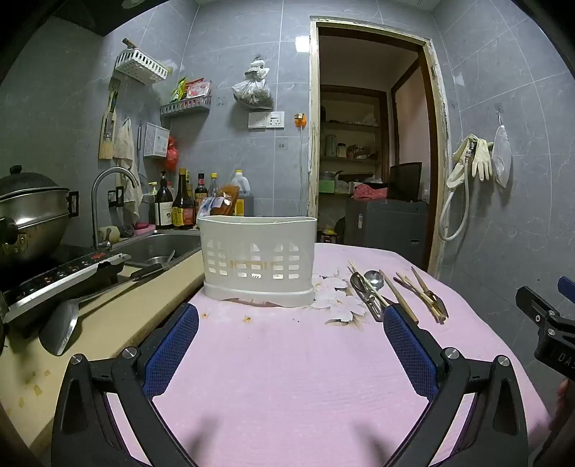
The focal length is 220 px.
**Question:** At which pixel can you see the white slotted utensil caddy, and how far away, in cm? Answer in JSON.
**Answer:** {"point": [258, 260], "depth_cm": 31.4}

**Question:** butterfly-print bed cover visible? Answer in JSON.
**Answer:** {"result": false}

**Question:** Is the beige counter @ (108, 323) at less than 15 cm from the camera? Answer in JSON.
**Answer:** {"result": false}

